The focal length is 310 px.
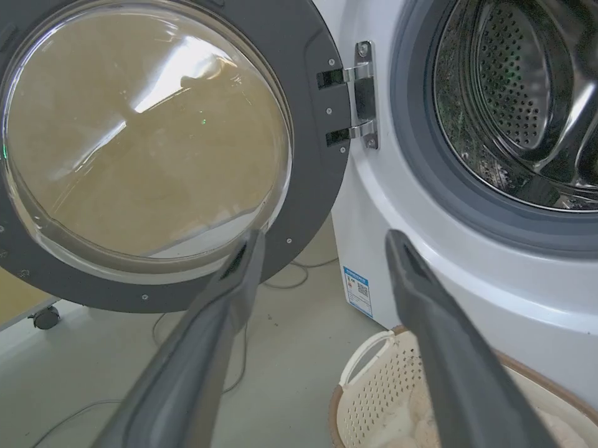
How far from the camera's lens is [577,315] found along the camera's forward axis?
30.5 cm

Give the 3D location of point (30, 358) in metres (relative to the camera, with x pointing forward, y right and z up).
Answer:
(0.784, -0.683, -0.343)

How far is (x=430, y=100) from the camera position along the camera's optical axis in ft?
1.286

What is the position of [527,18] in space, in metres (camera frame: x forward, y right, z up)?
(0.511, 0.419, 0.379)

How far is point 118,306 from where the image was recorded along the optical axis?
0.419 metres

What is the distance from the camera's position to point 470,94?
0.635 m

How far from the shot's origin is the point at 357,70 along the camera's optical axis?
1.254 feet

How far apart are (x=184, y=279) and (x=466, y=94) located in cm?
66.4

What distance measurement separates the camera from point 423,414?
44.5cm

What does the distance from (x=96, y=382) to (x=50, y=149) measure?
59.4 cm

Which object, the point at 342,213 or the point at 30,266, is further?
the point at 342,213

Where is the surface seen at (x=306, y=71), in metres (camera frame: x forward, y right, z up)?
(0.359, 0.009, 0.182)

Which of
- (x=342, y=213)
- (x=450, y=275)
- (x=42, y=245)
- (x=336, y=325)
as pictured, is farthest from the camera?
(x=336, y=325)

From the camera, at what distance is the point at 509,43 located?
55.4 cm

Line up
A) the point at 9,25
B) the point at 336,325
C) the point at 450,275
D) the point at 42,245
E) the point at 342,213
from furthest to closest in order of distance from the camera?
the point at 336,325
the point at 342,213
the point at 450,275
the point at 42,245
the point at 9,25

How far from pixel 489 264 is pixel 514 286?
3.8 cm

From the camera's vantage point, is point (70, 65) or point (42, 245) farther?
point (42, 245)

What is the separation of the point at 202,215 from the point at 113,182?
98mm

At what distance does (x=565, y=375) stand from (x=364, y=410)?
27.0 cm

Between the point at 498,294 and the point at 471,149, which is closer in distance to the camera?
the point at 498,294

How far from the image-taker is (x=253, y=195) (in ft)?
1.250

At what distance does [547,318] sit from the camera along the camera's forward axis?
327mm

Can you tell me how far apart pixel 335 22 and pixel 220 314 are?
1.374ft
